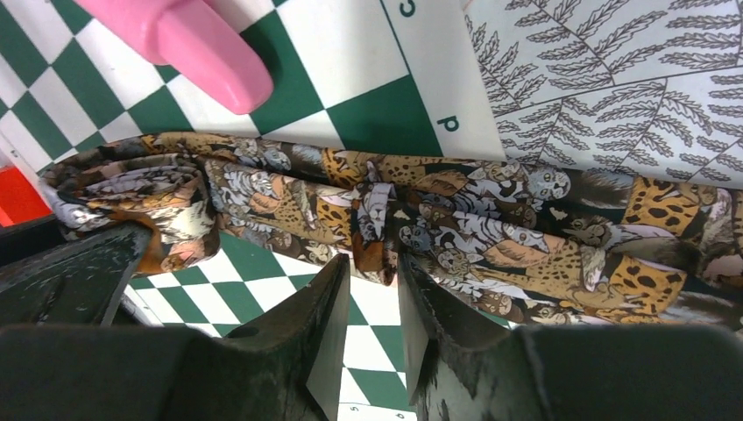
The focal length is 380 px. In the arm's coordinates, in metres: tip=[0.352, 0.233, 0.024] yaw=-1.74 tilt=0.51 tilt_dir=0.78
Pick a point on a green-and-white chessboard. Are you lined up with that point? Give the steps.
Green-and-white chessboard: at (370, 60)
Spot straight below the gripper: (373, 261)
Offset right in the image ≈ -0.008 m
Offset up in the image ≈ 0.071 m
Image right, in the arm's axes = (cos(yaw), sin(yaw)) = (cos(-1.74), sin(-1.74)) = (-0.168, -0.986)
Image up, in the arm's axes = (-sin(yaw), cos(yaw)) = (0.986, -0.168)
Move = offset right * image right + offset up * image up = -0.008 * (-0.168, -0.986) + 0.071 * (0.986, -0.168) = (0.071, -0.004) m
Goal = tip + move = (0.352, 0.233) + (0.071, -0.004) = (0.423, 0.229) m
Distance to move = sqrt(0.071^2 + (-0.004)^2) = 0.071 m
Lined up (within 0.02 m)? 0.071 >= 0.02, so no
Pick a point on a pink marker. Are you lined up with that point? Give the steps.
Pink marker: at (176, 31)
Spot straight below the gripper: (373, 261)
Offset right in the image ≈ -0.063 m
Offset up in the image ≈ 0.080 m
Image right, in the arm's axes = (cos(yaw), sin(yaw)) = (cos(-1.74), sin(-1.74)) = (-0.168, -0.986)
Image up, in the arm's axes = (-sin(yaw), cos(yaw)) = (0.986, -0.168)
Move = offset right * image right + offset up * image up = -0.063 * (-0.168, -0.986) + 0.080 * (0.986, -0.168) = (0.089, 0.049) m
Goal = tip + move = (0.352, 0.233) + (0.089, 0.049) = (0.441, 0.282) m
Distance to move = sqrt(0.089^2 + 0.049^2) = 0.102 m
Lined up (within 0.02 m)? 0.102 >= 0.02, so no
